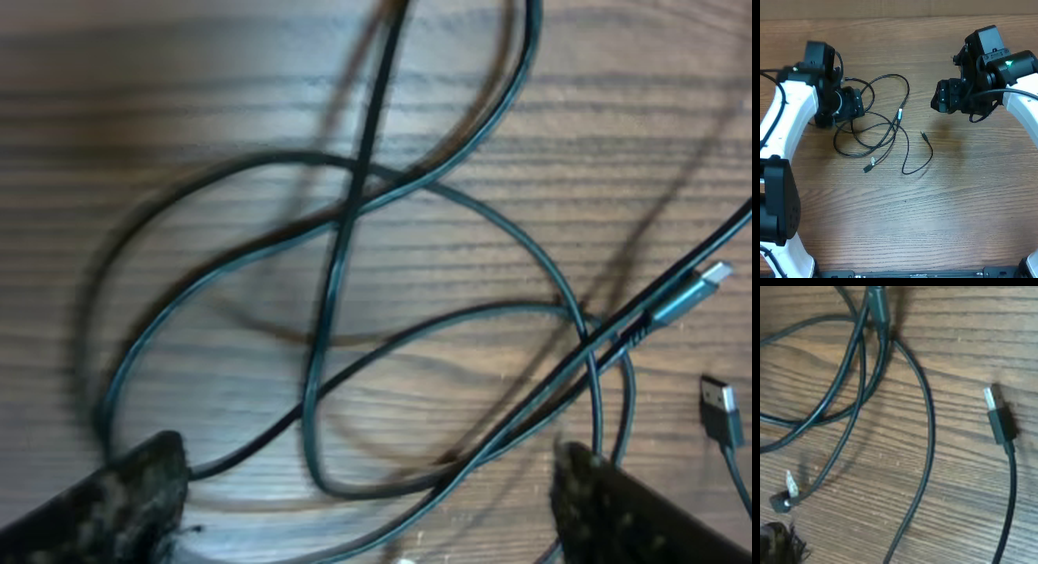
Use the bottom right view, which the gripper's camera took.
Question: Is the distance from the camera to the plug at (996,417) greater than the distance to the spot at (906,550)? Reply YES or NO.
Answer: NO

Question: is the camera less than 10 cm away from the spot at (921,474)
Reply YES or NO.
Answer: NO

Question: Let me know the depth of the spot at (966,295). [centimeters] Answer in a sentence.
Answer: The estimated depth of the spot at (966,295) from the camera is 24.4 cm.

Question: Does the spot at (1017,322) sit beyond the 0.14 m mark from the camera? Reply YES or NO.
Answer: YES

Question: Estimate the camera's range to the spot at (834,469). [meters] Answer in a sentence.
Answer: Looking through the camera, the spot at (834,469) is about 0.325 m away.

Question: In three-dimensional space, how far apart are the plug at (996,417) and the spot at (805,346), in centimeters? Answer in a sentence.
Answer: The distance from the plug at (996,417) to the spot at (805,346) is 13.6 cm.

